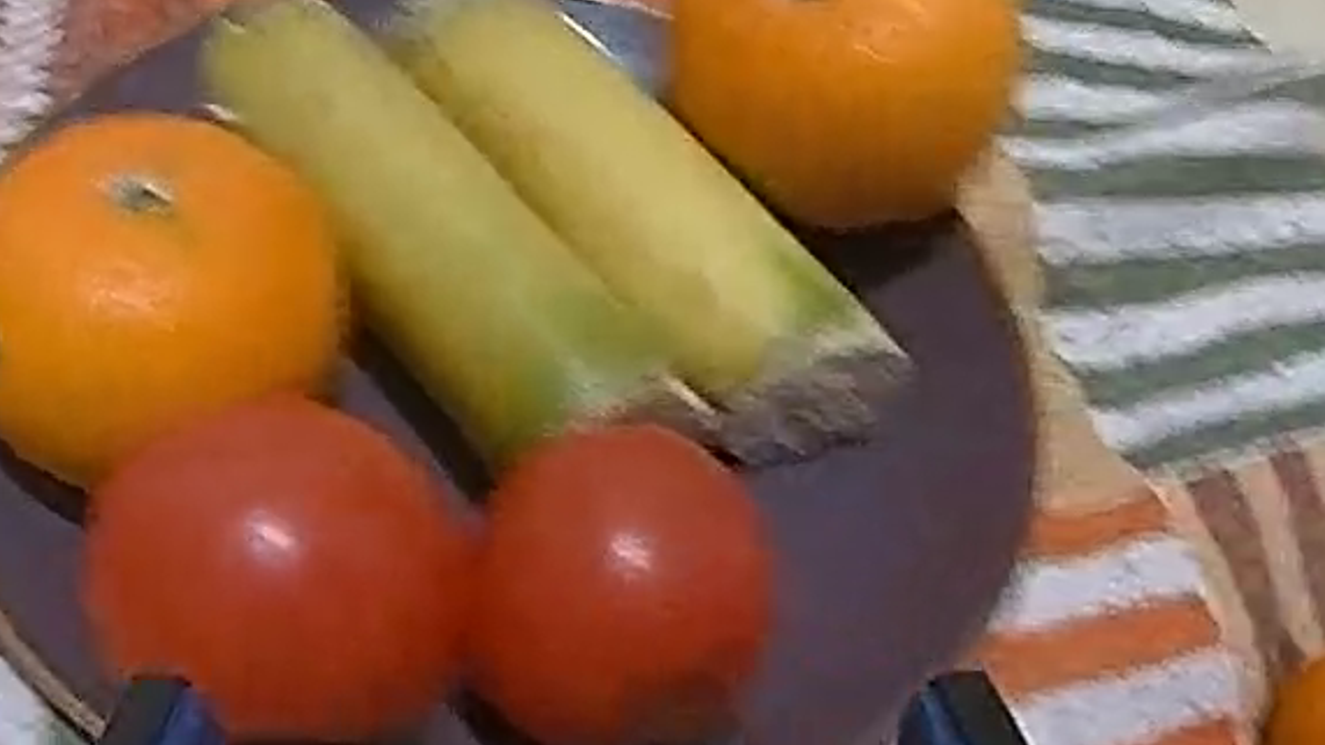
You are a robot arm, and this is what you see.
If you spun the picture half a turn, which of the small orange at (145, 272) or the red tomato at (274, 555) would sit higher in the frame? The red tomato
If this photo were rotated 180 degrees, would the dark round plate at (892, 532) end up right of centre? No
